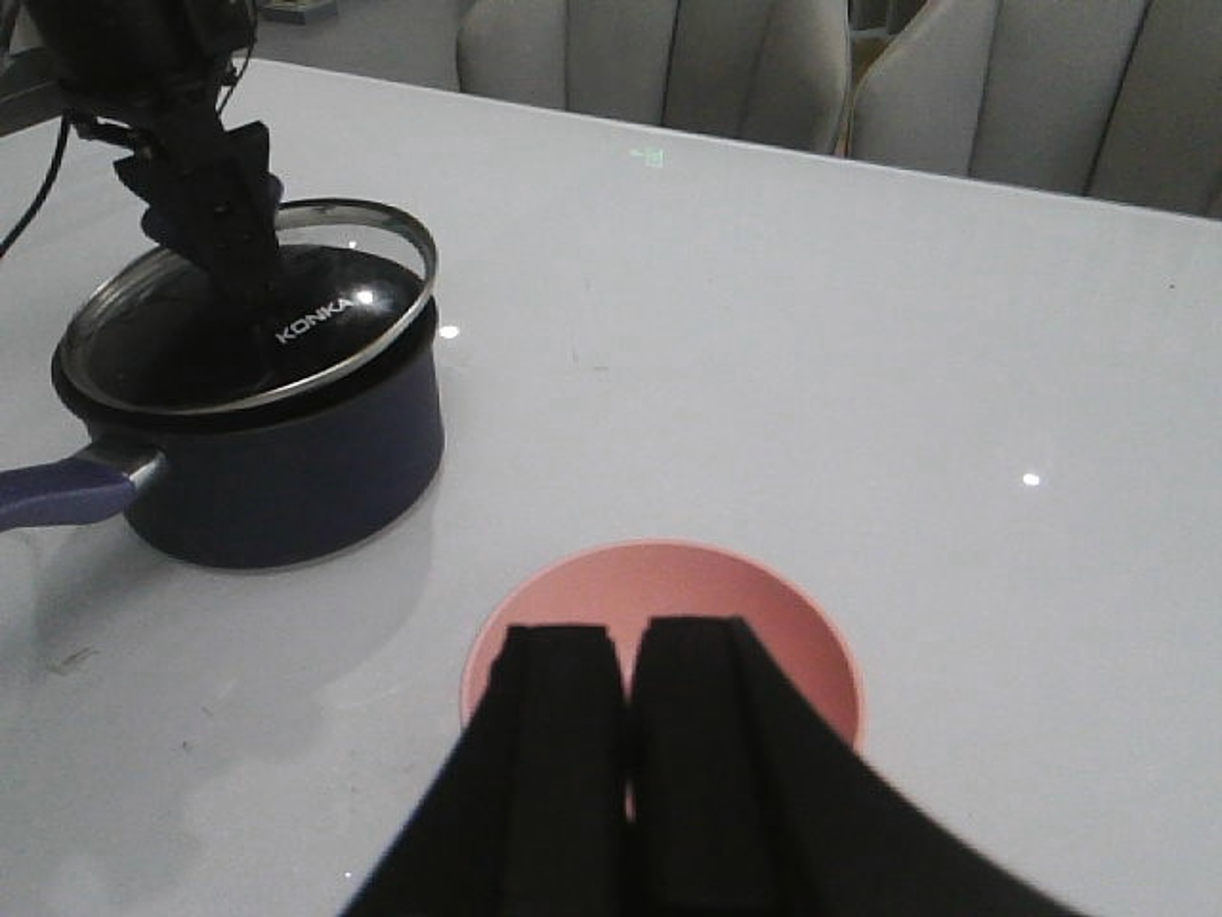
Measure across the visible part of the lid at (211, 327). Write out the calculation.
Actual size ~ 17.0 cm
Edge pixels: (69, 377), (435, 250)
Size in pixels = sqrt((435 - 69)**2 + (377 - 250)**2) = 387 px
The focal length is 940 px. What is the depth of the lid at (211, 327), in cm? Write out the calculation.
Distance from the camera = focal length * actual size / size in pixels = 940 * 17.0 / 387 = 41.3 cm
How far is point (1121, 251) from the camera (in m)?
0.699
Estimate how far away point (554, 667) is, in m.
0.097
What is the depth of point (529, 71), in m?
1.179
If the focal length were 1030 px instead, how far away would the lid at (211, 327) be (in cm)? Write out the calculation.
Distance from the camera = focal length * actual size / size in pixels = 1030 * 17.0 / 387 = 45.2 cm
